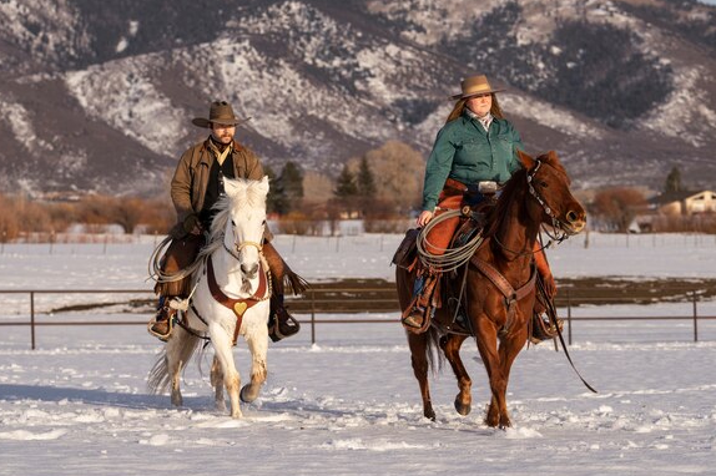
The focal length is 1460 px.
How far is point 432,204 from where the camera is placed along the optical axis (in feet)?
42.0

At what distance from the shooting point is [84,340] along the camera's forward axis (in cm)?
3320

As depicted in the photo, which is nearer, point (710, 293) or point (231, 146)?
point (231, 146)

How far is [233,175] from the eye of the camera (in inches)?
548

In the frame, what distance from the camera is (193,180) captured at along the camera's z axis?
45.8ft

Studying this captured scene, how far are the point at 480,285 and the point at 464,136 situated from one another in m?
1.52

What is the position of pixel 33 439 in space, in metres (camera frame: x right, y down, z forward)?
(-2.65, 1.64, 11.93)

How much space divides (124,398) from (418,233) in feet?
16.5

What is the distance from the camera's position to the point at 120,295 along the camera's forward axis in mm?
49166

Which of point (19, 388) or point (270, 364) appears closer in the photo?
point (19, 388)

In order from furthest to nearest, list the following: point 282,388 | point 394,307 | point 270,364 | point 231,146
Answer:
point 394,307, point 270,364, point 282,388, point 231,146

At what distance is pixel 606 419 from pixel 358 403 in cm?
361

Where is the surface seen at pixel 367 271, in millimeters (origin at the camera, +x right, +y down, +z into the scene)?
(406, 1432, 63289)

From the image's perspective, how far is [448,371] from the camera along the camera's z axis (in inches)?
848

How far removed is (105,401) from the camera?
15821 mm

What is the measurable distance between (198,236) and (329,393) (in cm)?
473

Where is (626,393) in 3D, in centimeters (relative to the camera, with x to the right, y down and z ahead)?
(320, 185, 1740)

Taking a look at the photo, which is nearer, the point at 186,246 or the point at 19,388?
the point at 186,246

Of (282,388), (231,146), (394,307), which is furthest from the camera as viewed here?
(394,307)

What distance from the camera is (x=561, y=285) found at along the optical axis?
5173 centimetres

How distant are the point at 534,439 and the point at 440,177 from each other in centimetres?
256

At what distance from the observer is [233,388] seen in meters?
13.1

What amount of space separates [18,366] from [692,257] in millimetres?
58119
